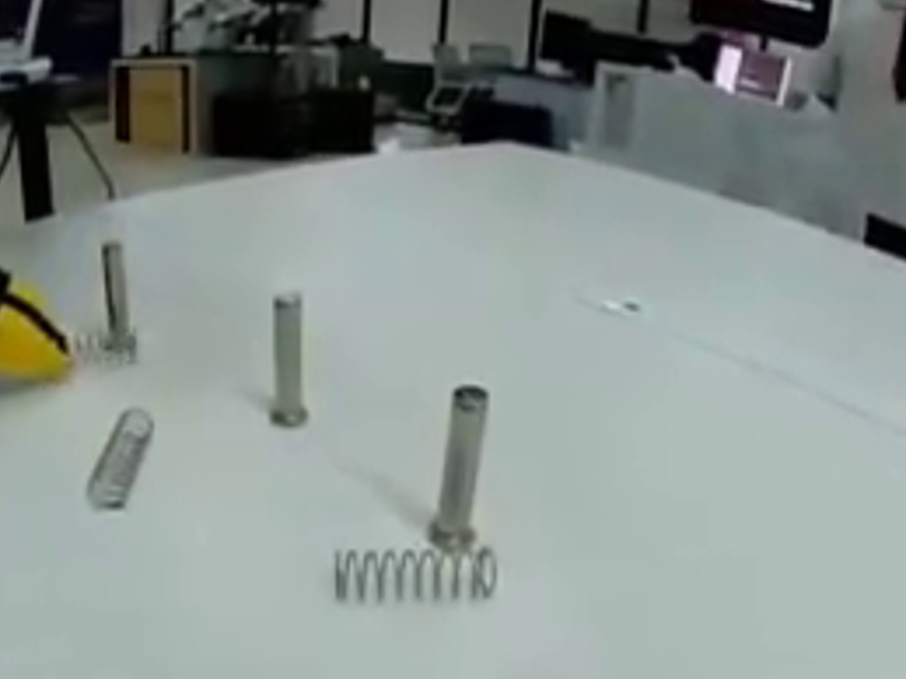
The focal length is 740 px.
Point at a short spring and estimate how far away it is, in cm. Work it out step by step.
Position in the image: (372, 572)
Opposite edges: (334, 573), (498, 573)
Apparent size = 498 - 334 = 164 px
Real size ~ 5.5 cm
Distance = focal length * real size / apparent size = 740 * 5.5 / 164 = 24.8 cm
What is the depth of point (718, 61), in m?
2.712
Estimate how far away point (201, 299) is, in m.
0.457
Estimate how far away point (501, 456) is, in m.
0.312
